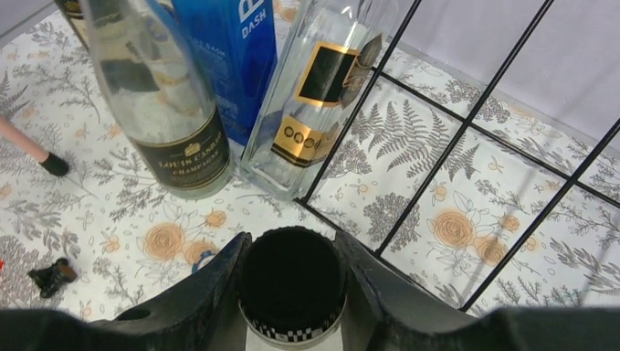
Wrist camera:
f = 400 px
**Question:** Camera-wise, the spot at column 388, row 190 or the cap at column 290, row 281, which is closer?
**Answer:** The cap at column 290, row 281.

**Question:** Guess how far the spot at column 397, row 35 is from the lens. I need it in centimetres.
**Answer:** 33.2 cm.

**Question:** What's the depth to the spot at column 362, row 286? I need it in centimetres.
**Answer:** 9.2 cm.

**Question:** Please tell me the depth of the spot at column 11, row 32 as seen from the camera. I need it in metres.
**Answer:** 0.556 m.

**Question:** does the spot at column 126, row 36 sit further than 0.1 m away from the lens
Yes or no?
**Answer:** Yes.

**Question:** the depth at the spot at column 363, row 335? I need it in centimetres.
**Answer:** 8.5 cm.

